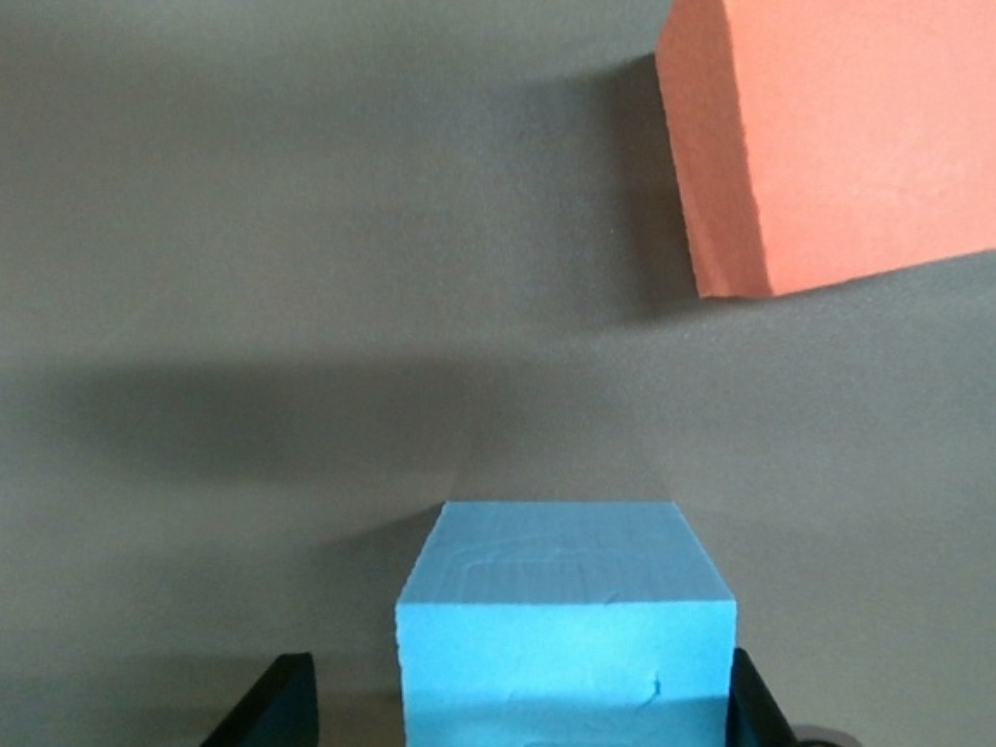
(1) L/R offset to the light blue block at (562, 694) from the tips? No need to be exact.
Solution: 1 cm to the right or so.
